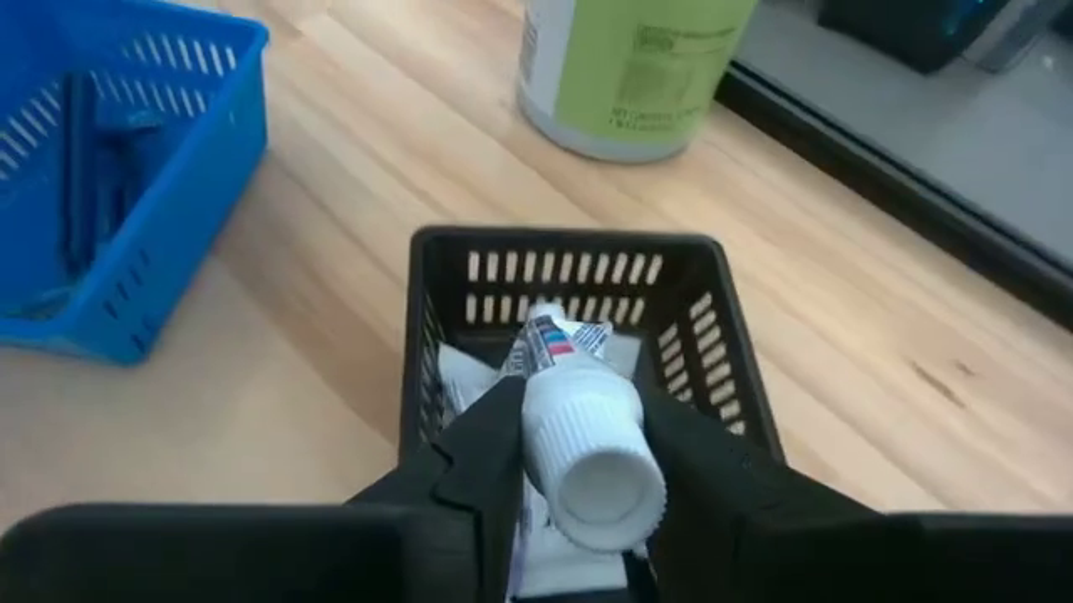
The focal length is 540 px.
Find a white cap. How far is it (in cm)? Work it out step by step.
Location: (594, 469)
Edges: (563, 366), (619, 552)
Span in pixels = √((619 - 563)² + (552 - 366)²) = 194 px
Real span ≈ 3.0 cm
Depth = focal length × real span / span in pixels = 540 × 3.0 / 194 = 8.4 cm
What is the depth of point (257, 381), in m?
0.209
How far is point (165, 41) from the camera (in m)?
0.237
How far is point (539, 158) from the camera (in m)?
0.290
